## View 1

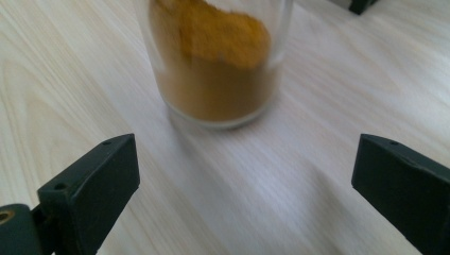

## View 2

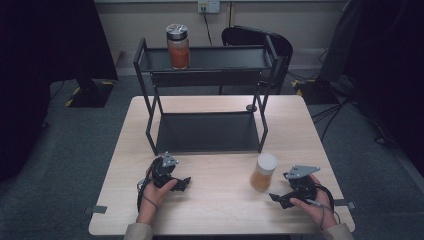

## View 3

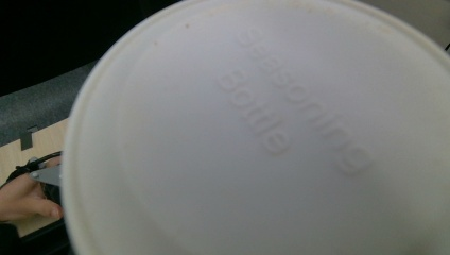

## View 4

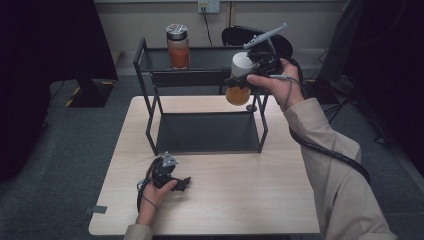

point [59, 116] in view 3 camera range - 1.263 m
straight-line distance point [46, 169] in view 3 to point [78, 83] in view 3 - 1.328 m
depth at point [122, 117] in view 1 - 0.157 m
